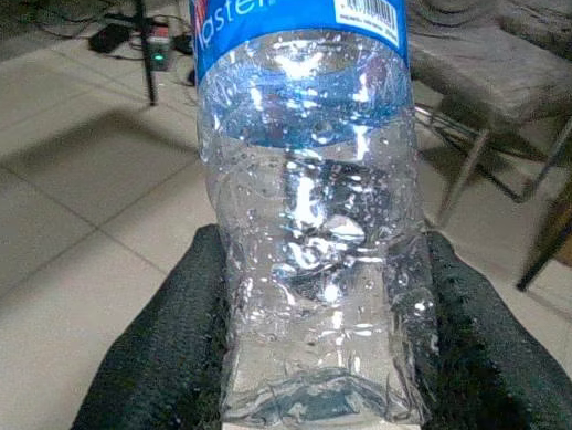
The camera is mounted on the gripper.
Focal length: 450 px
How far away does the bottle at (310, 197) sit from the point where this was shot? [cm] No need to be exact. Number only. 8
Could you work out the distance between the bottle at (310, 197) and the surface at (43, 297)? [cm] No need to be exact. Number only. 102
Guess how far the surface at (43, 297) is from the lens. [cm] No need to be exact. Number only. 94
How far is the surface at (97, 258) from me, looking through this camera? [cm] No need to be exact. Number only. 102
